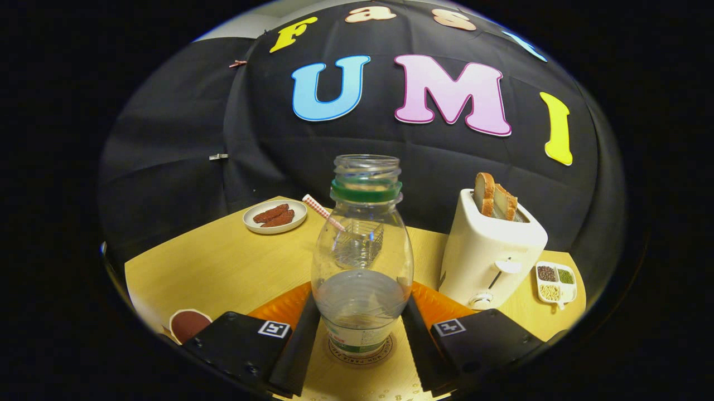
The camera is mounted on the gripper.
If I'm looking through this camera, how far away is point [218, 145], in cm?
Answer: 76 cm
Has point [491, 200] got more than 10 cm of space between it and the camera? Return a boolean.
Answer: true
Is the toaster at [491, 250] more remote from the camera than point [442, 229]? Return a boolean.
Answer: false
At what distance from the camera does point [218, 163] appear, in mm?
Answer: 798 mm
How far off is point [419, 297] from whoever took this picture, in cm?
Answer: 11 cm
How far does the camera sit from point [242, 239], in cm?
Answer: 40 cm
